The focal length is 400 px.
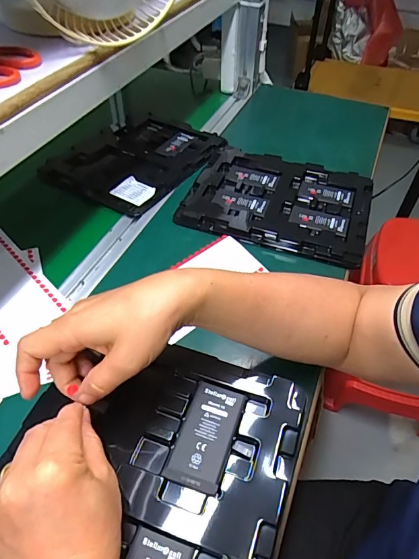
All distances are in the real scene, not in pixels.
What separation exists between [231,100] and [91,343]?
0.778 meters

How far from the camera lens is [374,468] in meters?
1.116

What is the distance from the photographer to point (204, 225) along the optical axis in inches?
23.37

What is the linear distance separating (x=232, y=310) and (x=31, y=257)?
13.86 inches

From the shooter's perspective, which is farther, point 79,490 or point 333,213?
point 333,213

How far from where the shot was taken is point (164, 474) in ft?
1.038

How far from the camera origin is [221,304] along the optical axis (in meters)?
0.320

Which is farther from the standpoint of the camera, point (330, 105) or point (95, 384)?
point (330, 105)

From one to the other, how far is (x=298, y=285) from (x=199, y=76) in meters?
0.750

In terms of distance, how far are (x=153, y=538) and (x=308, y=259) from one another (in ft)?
1.293

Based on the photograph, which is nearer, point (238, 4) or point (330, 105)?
point (238, 4)

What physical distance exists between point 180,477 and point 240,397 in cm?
8.4

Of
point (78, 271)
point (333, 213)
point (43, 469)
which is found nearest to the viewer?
point (43, 469)

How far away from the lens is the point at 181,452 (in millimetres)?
326

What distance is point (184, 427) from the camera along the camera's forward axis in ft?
1.122

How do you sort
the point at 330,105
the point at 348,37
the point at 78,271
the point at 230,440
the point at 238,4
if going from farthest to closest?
1. the point at 348,37
2. the point at 330,105
3. the point at 238,4
4. the point at 78,271
5. the point at 230,440

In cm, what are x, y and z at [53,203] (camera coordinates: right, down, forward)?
(-26.7, -13.0, 69.8)

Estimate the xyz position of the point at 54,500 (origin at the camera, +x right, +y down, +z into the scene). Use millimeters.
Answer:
(-86, 122, 221)

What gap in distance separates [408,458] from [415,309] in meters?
0.991

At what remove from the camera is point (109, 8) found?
464 millimetres

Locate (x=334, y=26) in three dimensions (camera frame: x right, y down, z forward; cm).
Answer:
(74.3, -150.2, 242.0)

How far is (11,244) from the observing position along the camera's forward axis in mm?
571

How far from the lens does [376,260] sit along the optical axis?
3.097 ft
